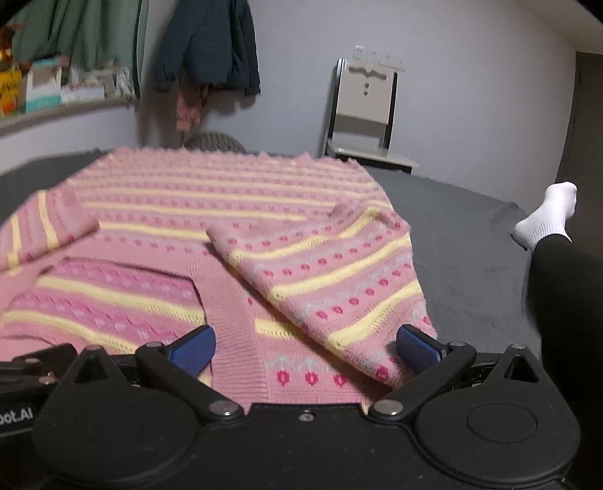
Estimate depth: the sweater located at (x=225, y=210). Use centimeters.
28.3 centimeters
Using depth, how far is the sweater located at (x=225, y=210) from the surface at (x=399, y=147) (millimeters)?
1646 millimeters
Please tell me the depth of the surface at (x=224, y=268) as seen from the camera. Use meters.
0.200 meters
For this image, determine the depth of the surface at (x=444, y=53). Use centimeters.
130.0 centimeters
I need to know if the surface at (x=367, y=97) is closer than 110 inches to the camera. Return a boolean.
True
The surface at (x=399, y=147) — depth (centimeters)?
162.0 centimeters
